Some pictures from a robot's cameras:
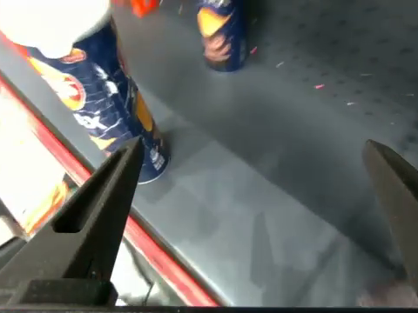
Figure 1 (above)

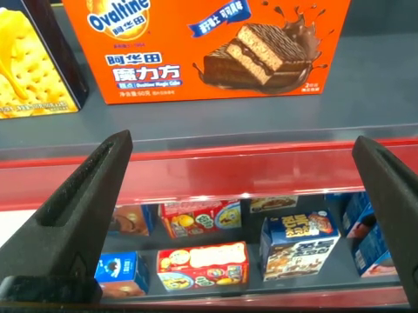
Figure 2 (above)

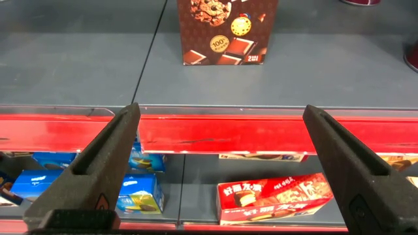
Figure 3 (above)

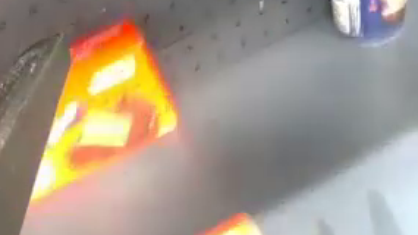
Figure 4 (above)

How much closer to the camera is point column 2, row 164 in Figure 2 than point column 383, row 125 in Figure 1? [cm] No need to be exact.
15
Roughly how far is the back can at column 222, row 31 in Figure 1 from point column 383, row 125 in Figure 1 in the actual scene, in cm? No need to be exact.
25
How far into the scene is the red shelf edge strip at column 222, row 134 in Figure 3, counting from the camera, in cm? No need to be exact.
20
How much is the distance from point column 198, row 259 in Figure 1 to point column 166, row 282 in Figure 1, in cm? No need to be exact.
5
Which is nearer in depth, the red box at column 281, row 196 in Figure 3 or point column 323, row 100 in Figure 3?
point column 323, row 100 in Figure 3
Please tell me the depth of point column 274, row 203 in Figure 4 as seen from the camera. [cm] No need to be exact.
35
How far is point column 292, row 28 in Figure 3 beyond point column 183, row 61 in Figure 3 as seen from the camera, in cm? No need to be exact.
4
